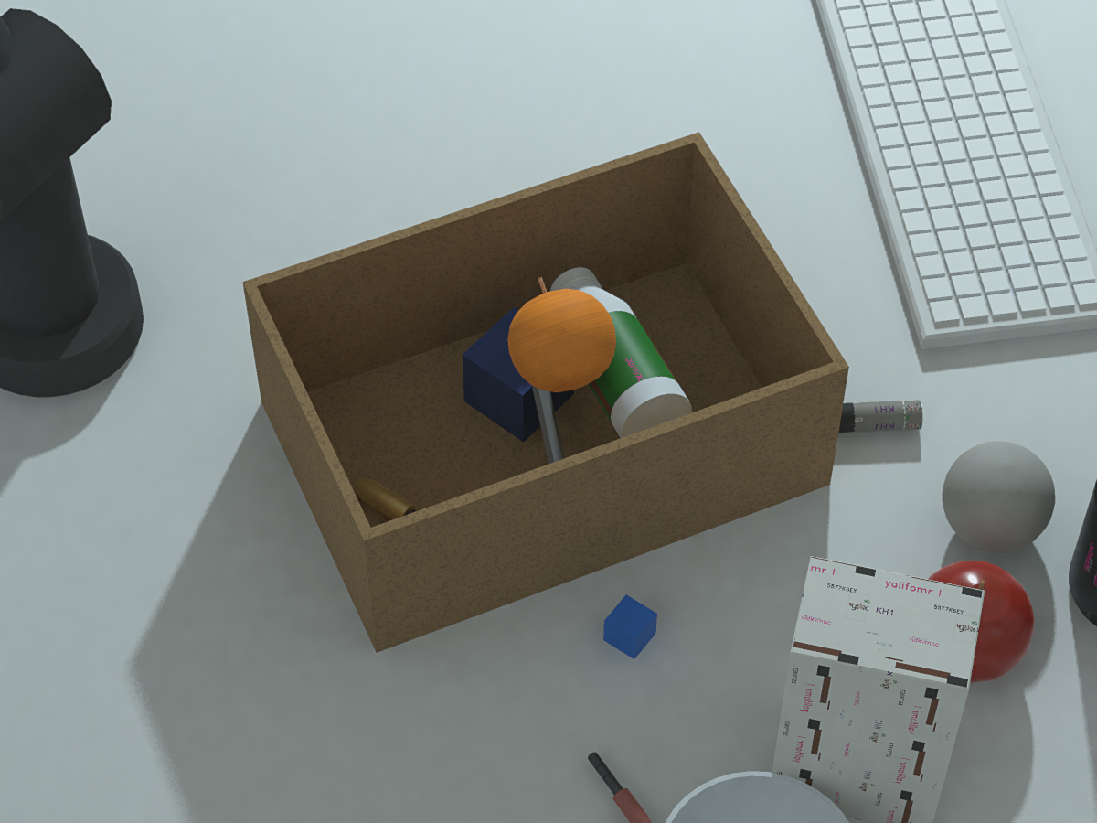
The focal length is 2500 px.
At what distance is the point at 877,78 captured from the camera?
1720 mm

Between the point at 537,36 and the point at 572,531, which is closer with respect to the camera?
the point at 572,531

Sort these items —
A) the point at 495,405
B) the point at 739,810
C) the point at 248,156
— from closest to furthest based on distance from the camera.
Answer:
the point at 739,810, the point at 495,405, the point at 248,156

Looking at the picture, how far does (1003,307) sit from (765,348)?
16.7cm

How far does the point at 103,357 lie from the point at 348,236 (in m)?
0.191

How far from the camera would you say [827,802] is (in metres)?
1.370

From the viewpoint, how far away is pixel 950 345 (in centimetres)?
160.1

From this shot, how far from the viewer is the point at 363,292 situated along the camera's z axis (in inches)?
60.02

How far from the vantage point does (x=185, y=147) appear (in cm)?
170.5

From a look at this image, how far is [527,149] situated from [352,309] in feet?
0.763

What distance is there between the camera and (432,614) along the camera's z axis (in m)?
1.463

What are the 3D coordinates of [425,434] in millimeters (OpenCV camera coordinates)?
(-77, 15, 1559)

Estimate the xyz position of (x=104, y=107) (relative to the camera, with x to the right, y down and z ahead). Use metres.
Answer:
(-0.259, -0.177, 1.457)

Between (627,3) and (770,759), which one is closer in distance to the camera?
(770,759)

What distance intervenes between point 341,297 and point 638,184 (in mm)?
199

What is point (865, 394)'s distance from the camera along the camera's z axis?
158.1cm

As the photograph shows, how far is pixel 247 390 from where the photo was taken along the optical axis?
158.3cm

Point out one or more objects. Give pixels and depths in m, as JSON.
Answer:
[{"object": "keyboard", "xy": [964, 169], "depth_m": 1.671}, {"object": "battery", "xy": [881, 416], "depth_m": 1.550}]
